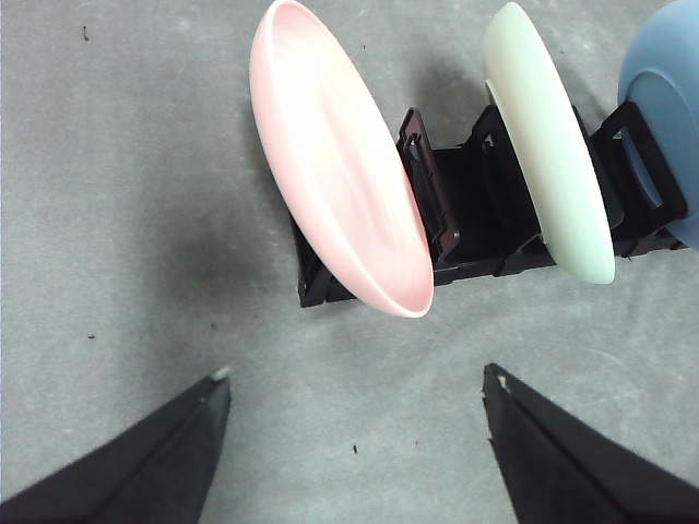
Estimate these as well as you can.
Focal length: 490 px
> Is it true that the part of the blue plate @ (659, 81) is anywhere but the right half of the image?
no
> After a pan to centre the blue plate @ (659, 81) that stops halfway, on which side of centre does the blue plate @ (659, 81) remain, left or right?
right
